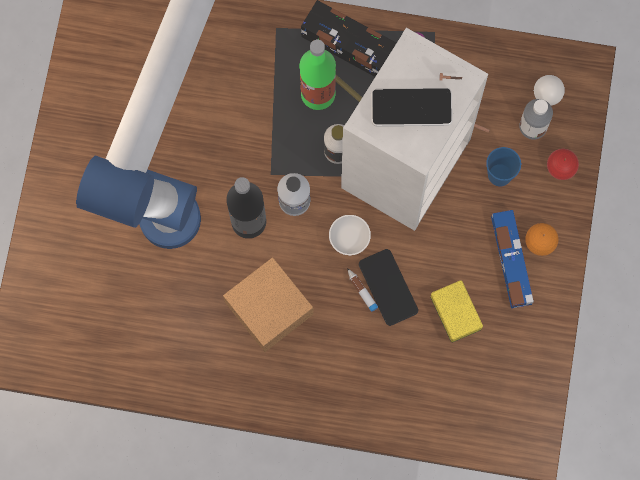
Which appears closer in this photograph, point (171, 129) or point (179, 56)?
point (179, 56)

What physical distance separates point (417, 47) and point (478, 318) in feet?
2.058

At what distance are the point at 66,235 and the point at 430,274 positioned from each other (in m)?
0.790

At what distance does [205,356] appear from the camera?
368.2cm

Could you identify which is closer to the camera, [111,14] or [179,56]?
[179,56]

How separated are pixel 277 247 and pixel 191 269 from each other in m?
0.191

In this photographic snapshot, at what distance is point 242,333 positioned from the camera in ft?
12.118

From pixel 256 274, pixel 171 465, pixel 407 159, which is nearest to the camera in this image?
pixel 407 159

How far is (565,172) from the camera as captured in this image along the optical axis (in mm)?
3718

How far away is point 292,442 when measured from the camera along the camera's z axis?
14.597 ft

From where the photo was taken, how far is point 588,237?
3739 mm

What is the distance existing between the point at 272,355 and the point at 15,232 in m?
0.619

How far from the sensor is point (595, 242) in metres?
4.569

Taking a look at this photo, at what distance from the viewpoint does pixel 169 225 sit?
3.572 metres

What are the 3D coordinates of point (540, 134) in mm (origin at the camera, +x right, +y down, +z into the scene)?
(479, -229, 3763)

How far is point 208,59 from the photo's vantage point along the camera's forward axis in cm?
383.9

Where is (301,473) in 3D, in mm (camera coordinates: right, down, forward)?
(-47, 597, 4430)
